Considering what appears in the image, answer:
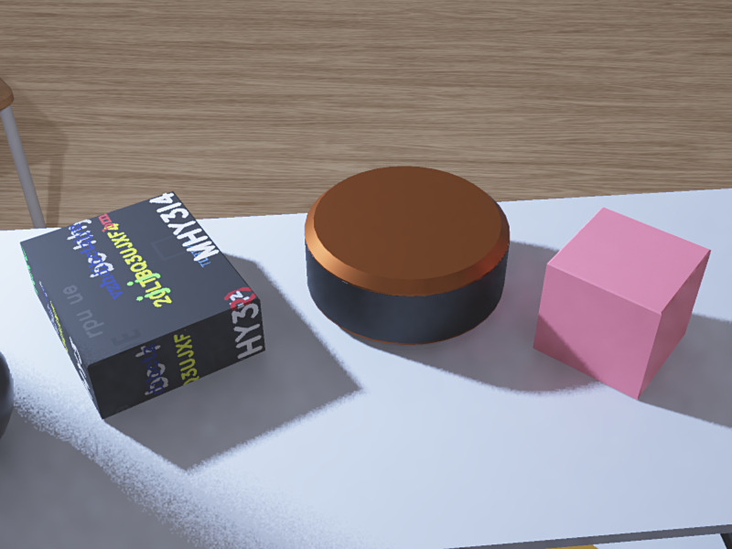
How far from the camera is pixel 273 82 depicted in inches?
115.29

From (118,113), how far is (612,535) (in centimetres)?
268.4

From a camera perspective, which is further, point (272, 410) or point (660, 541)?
point (660, 541)

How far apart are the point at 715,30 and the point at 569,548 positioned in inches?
120.64

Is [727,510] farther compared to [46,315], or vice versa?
[46,315]

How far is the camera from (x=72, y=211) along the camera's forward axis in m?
2.40

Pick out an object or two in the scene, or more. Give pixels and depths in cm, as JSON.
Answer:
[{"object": "can", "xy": [406, 254], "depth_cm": 35.5}, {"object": "cube", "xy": [618, 300], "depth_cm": 32.3}]

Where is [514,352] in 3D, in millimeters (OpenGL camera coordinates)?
(59, -31, -363)

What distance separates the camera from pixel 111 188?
2.48 m

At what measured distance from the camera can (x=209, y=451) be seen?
325 millimetres

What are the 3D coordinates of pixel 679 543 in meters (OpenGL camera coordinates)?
(0.193, -0.166, -0.558)

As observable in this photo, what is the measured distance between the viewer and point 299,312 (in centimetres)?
38.1

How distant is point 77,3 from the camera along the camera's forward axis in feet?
11.13

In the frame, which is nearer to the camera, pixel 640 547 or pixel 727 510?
pixel 727 510

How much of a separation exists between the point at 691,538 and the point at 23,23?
3241 mm

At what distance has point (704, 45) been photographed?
10.250ft

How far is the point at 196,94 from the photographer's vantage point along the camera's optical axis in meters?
2.87

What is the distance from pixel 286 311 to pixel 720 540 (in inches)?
13.52
